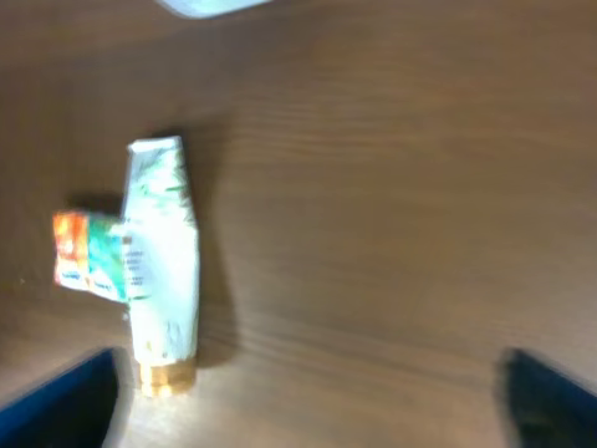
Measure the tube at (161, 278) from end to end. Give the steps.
Real size ≈ 21.1 cm
Endpoints: (161, 138), (161, 395)
Size in pixels = 395 − 138 = 257 px
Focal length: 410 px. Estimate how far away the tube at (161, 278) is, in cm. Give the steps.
Distance = focal length × real size ÷ size in pixels = 410 × 21.1 ÷ 257 = 33.7 cm
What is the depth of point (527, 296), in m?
0.249
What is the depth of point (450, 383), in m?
0.275
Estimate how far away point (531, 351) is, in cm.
25.2
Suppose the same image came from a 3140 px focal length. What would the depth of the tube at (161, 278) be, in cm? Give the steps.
Distance = focal length × real size ÷ size in pixels = 3140 × 21.1 ÷ 257 = 257.8 cm
